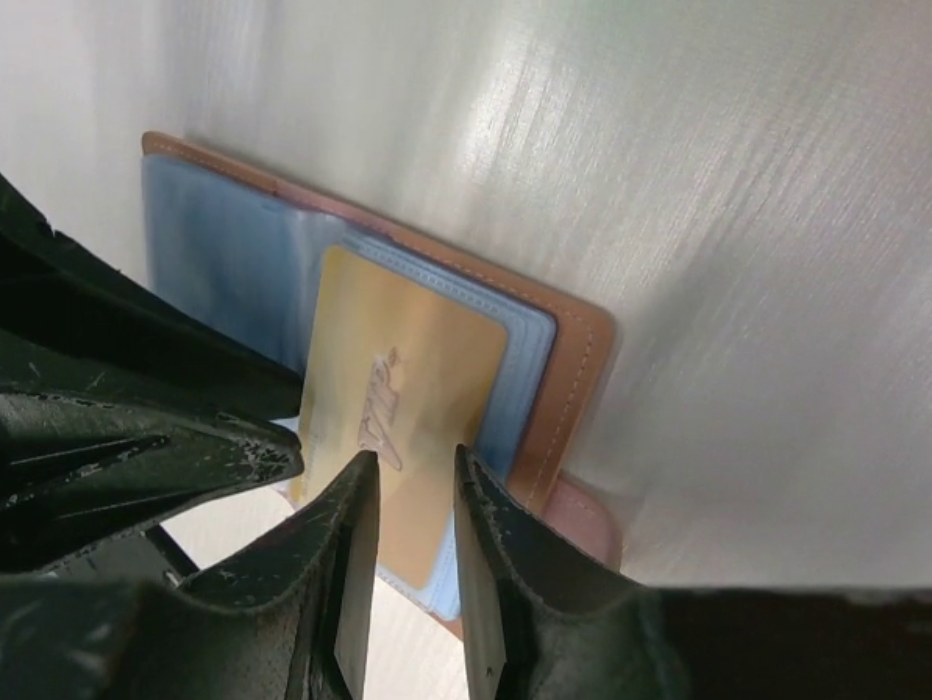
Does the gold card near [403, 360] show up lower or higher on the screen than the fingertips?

higher

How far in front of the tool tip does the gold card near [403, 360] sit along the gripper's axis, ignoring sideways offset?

approximately 2.4 centimeters

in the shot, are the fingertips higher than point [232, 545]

yes

